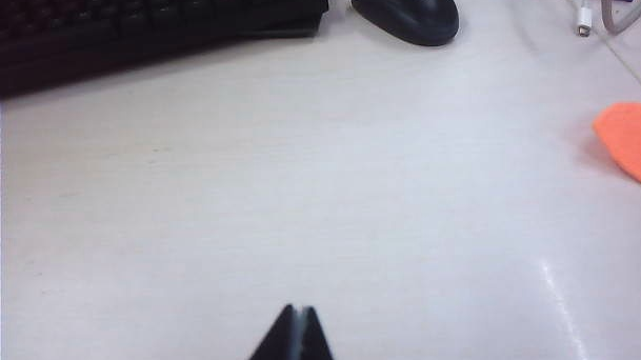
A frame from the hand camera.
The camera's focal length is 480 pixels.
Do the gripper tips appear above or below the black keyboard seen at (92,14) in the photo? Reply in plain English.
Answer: In the photo, the gripper tips are below the black keyboard seen at (92,14).
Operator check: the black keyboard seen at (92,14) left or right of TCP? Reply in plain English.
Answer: From the hand's current position, the black keyboard seen at (92,14) is to the left.
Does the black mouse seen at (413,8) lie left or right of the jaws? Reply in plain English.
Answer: To center on the black mouse seen at (413,8), the arm must translate right.
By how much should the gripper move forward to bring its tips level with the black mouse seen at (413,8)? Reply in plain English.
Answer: The axial distance from the jaws to the black mouse seen at (413,8) is 12.4 inches.
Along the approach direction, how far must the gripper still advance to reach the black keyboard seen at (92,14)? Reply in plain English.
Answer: The gripper's remaining advance to be level with the black keyboard seen at (92,14) is 11.6 inches.
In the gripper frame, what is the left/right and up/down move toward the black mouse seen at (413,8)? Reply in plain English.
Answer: In the gripper's own frame, pointing the fingers straight at the black mouse seen at (413,8) calls for a shift of 2.4 inches right and 1.1 inches down.
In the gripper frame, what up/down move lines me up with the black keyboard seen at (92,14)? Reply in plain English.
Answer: For the arm to point straight at the black keyboard seen at (92,14), its up/down shift in the end effector's frame is 1.1 inches down.
